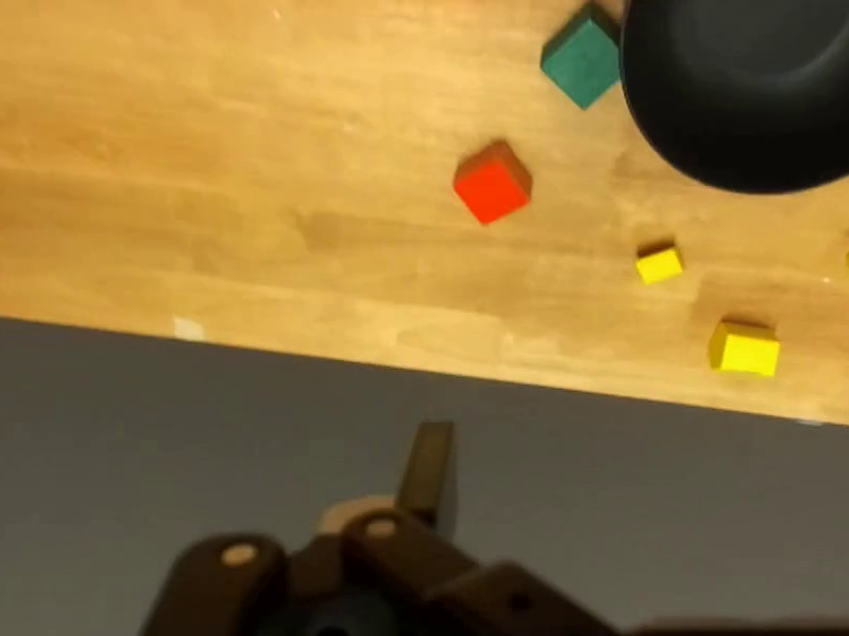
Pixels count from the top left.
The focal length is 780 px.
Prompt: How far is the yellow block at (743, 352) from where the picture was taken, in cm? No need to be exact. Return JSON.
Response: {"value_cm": 58}

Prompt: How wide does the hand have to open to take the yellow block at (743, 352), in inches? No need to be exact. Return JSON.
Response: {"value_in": 2}

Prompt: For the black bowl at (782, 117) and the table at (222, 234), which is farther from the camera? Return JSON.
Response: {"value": "table"}

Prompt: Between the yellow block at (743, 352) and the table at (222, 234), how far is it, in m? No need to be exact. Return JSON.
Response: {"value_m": 0.39}

